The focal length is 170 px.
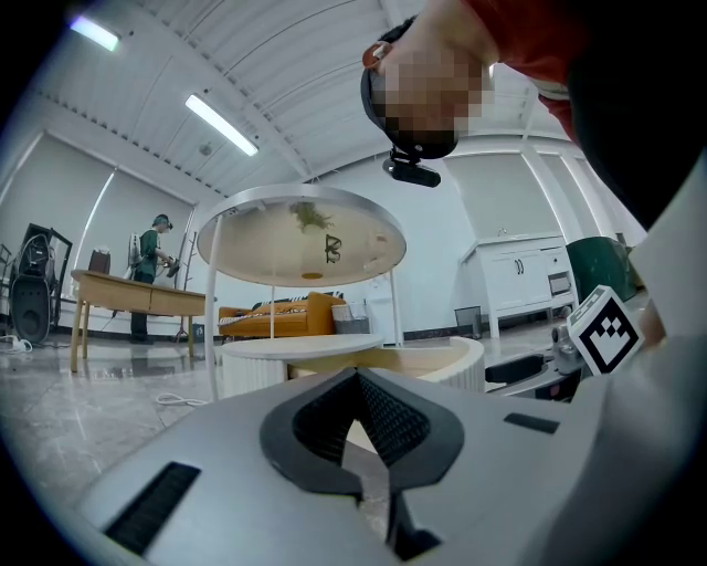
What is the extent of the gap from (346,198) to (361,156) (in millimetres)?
2777

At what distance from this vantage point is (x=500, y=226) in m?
1.670

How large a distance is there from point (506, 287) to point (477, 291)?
28.5 centimetres

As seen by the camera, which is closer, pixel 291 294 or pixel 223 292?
pixel 291 294

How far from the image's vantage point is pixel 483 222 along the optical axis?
5.769 ft

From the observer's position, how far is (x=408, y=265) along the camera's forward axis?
6.247 feet

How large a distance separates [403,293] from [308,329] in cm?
110.9

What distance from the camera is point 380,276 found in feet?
5.442

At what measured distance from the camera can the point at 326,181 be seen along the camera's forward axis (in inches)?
104.80

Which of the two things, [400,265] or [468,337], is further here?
[400,265]

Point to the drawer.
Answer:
[443, 360]

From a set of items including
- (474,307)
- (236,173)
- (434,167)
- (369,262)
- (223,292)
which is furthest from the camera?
(223,292)

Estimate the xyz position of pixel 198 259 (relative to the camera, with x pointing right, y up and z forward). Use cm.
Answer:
(-286.7, 48.0, 246.7)

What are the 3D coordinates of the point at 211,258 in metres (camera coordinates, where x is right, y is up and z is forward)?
(-0.216, 0.041, 0.213)

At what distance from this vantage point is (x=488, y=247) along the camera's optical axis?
3.824ft

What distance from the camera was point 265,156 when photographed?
224.6cm

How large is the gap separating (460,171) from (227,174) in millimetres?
4016

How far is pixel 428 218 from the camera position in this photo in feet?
6.315
